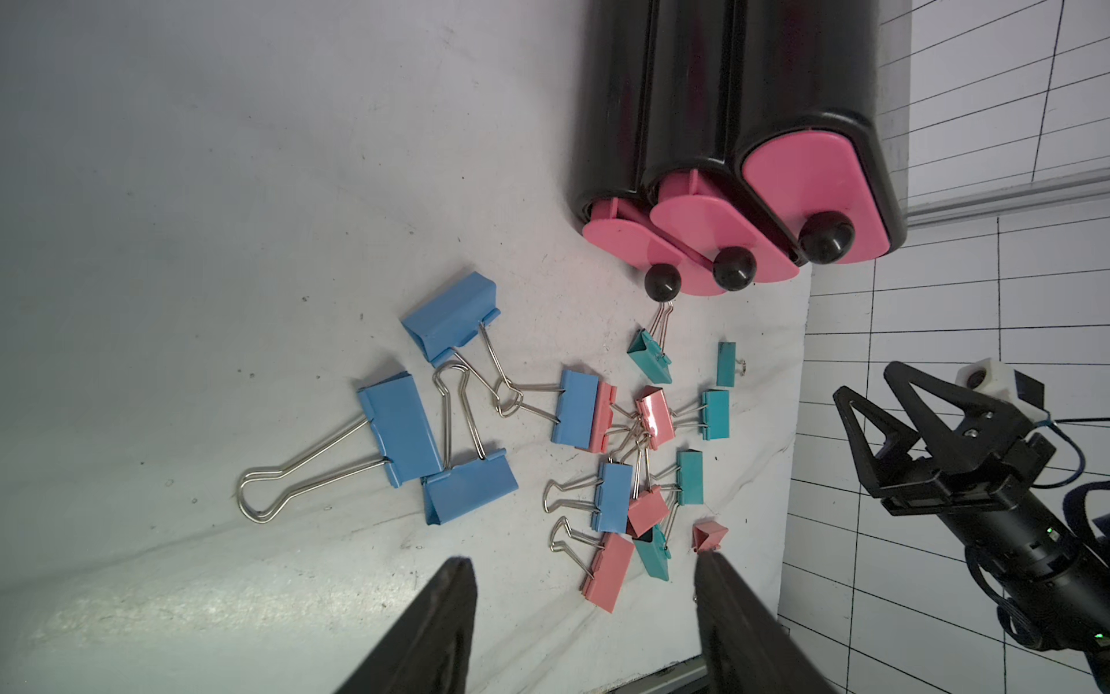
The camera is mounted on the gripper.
the clip at pixel (445, 321) width (real) (cm) ... 3.0
the clip at pixel (445, 321) real-world length (cm) ... 5.3
the clip at pixel (445, 321) distance from viewpoint (cm) ... 21.0
